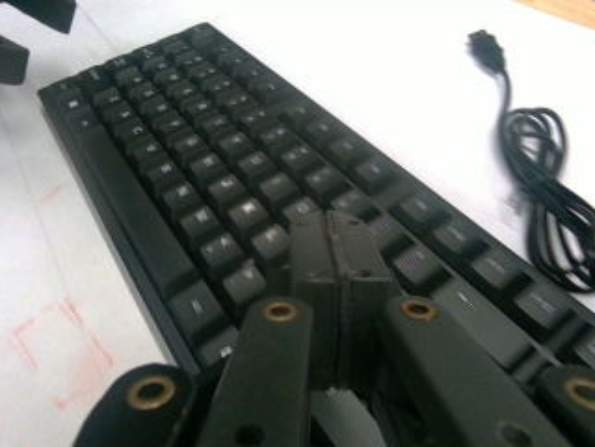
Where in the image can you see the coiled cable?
(549,187)

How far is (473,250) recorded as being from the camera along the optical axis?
0.516ft

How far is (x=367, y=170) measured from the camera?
186mm

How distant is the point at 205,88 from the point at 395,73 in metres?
0.128

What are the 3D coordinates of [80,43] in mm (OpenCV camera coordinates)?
(-173, -143, 316)

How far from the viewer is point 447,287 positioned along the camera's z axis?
14.8 centimetres

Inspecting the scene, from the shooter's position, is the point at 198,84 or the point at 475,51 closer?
the point at 198,84

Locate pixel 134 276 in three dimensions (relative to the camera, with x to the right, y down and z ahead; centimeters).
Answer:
(-6.7, 2.2, 16.5)

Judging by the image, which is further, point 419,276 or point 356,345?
point 419,276

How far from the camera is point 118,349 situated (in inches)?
6.28

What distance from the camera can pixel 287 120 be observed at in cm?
21.7

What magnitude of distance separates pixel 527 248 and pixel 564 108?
0.388 ft

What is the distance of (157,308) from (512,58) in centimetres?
28.3

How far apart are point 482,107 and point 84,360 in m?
0.253

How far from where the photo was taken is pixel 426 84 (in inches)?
10.47

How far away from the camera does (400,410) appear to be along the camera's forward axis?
6.8 cm

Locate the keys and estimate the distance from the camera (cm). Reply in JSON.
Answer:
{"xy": [201, 176], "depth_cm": 19.0}

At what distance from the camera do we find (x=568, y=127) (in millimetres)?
237

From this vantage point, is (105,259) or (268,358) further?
(105,259)
